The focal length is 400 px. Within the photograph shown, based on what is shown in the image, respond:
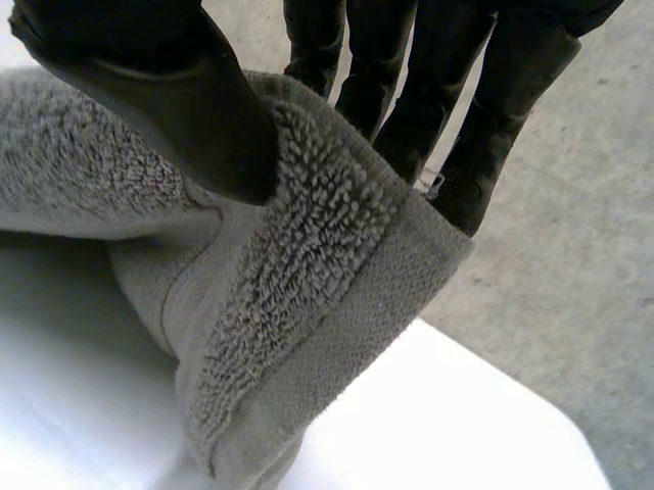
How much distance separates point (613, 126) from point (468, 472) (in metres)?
0.513

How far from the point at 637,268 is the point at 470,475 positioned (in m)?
0.416

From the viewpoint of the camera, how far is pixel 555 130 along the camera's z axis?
23.50 inches

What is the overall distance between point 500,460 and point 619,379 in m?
0.314

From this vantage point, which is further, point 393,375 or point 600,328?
point 600,328

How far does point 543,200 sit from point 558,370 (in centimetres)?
27.0

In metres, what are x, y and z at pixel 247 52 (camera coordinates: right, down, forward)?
(-0.140, -0.351, 0.742)

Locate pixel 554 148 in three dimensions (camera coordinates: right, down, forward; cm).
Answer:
(34.7, -14.0, 60.0)

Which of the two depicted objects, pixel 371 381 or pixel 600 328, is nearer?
pixel 371 381

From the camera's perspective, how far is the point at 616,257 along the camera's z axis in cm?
59.0

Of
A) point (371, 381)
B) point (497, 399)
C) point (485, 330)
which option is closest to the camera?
point (371, 381)

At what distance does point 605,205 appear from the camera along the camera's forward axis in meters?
0.587

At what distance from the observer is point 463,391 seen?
1.759 feet

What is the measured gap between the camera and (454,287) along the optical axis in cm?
67.3

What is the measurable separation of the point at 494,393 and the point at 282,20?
703 mm

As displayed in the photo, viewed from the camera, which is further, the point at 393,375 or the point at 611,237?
the point at 611,237

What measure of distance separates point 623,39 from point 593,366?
0.481 meters

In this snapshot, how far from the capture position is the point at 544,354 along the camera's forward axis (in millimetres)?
637

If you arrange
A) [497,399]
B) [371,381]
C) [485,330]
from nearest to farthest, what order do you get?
[371,381], [497,399], [485,330]

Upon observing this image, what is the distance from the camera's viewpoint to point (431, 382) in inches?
20.38

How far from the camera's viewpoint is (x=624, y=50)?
559mm

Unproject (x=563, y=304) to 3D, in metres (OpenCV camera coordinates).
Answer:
(0.373, 0.098, 0.620)

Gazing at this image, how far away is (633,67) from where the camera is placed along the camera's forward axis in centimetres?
55.8
